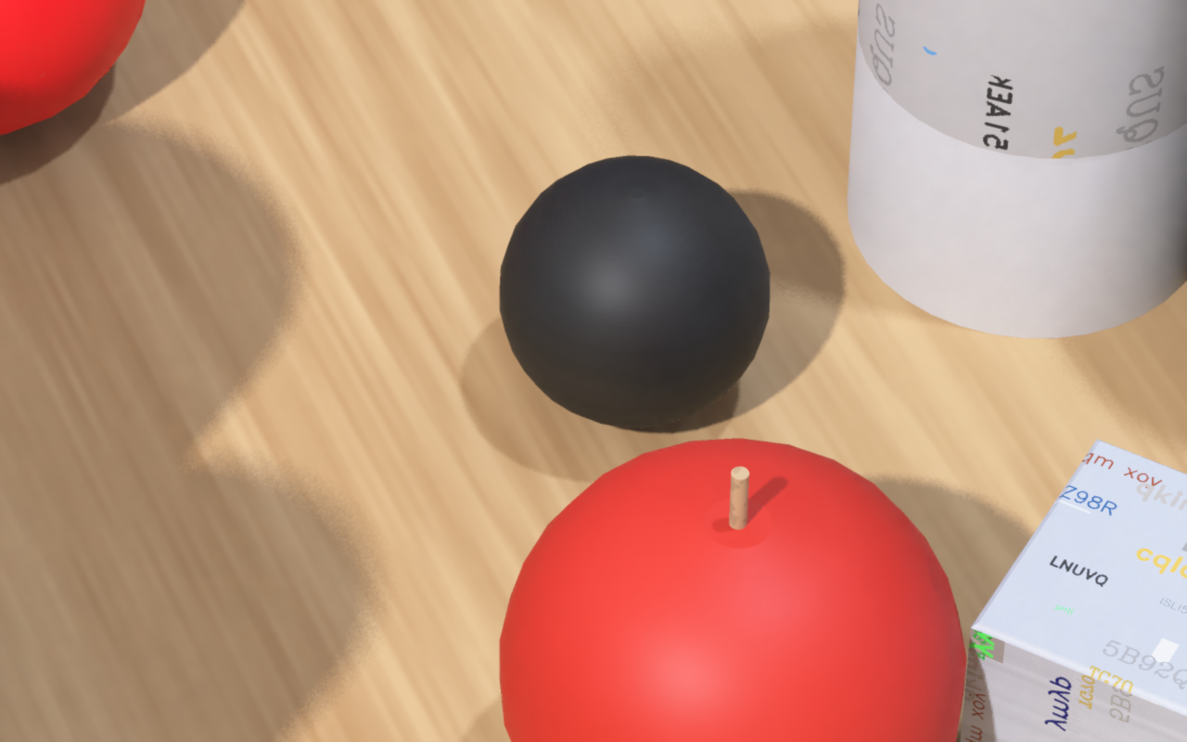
Find the depth of the ball at pixel [634, 291]. [metres]
=> Somewhere near 0.773 metres.
What's the camera's distance to the point at [558, 264]? [metres]
=> That's 0.777 metres.
From where this photo was taken, how far away is the point at [691, 364]? [metres]
=> Looks like 0.778 metres.
how far between the point at [1016, 414] and the ball at pixel [634, 291]
[metres]
=> That's roughly 0.072 metres.
How far do you reckon the point at [716, 333] is from the point at [585, 226]? [metres]
=> Looks like 0.026 metres.
Estimate the distance from the camera to the point at [716, 333]. [metres]
=> About 0.778 metres from the camera.
Say the depth of the point at [1016, 414]. [metres]
=> Roughly 0.806 metres.
What is the distance between the camera and the point at [1053, 648]? [metres]
=> 0.718 metres.
